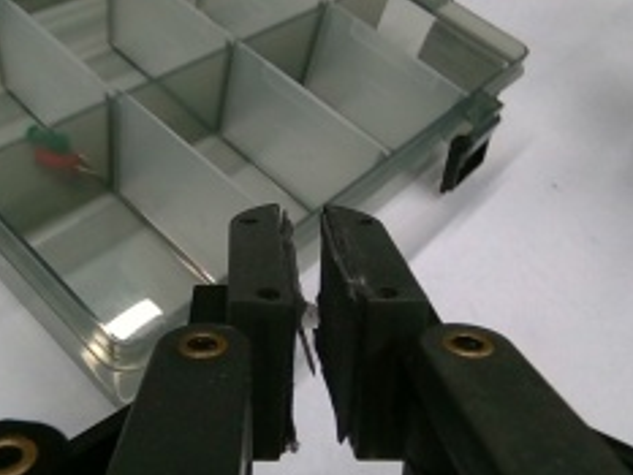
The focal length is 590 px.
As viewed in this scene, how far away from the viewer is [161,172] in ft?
0.55

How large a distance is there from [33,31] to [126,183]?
0.05 m

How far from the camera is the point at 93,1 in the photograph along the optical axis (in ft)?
0.71

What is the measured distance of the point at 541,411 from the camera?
0.06 meters

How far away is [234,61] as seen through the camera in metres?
0.19

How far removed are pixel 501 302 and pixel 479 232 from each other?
0.03 metres

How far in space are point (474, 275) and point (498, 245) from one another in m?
0.02

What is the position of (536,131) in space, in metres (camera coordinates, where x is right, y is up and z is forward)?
(0.099, 0.048, 0.280)

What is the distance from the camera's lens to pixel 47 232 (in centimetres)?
17.6

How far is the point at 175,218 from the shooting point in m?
0.17

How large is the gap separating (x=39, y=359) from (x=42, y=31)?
9.7 cm

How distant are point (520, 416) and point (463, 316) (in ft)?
0.46

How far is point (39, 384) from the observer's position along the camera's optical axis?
14.8 centimetres

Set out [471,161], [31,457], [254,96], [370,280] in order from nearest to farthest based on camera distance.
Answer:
[31,457], [370,280], [254,96], [471,161]

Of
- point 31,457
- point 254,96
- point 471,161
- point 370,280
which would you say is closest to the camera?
point 31,457

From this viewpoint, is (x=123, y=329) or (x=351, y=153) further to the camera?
(x=351, y=153)

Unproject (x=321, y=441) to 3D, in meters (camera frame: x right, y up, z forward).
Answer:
(0.001, -0.056, 0.160)

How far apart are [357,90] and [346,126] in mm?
57

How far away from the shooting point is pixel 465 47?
24.7 centimetres

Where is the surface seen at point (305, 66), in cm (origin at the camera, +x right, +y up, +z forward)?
(-0.5, 6.8, 23.9)

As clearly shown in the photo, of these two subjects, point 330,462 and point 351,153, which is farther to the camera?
point 351,153

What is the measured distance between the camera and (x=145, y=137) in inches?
6.43

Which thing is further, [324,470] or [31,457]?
[324,470]
